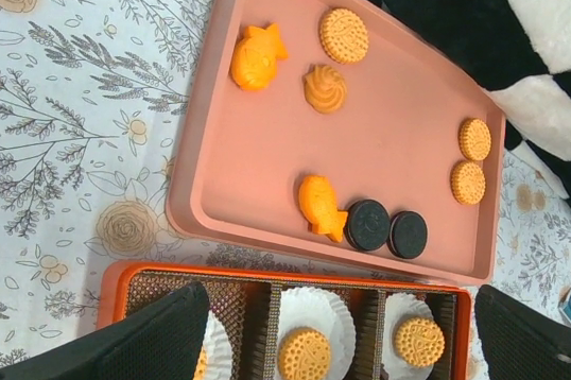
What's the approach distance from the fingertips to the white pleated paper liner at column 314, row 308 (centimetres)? 12.0
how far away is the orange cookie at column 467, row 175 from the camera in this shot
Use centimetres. 49.7
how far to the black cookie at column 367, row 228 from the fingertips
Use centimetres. 25.9
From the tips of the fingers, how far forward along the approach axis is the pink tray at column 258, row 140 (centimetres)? 20.5
